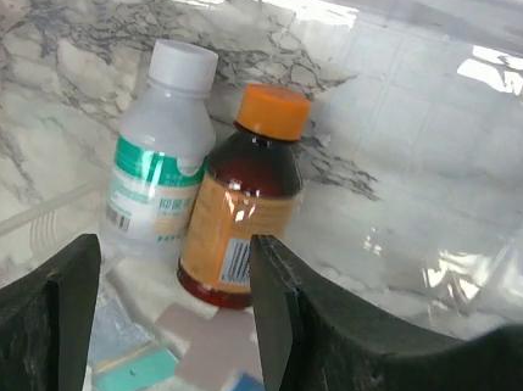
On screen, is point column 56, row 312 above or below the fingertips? Below
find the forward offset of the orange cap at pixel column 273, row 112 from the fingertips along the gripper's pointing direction 65 millimeters
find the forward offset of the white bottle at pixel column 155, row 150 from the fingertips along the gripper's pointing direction 63 millimeters
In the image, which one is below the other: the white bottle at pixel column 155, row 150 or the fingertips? The fingertips
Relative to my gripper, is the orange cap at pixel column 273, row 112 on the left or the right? Right
